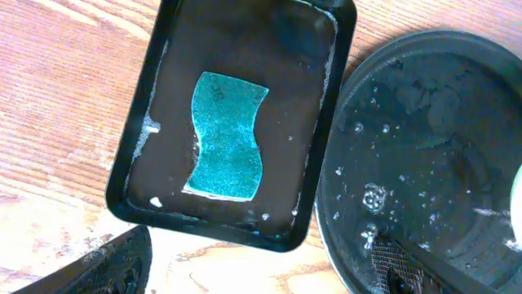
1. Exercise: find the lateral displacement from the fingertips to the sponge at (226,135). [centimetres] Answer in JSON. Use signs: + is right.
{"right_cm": -3.9}
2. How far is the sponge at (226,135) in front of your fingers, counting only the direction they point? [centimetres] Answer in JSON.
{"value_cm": 18.3}
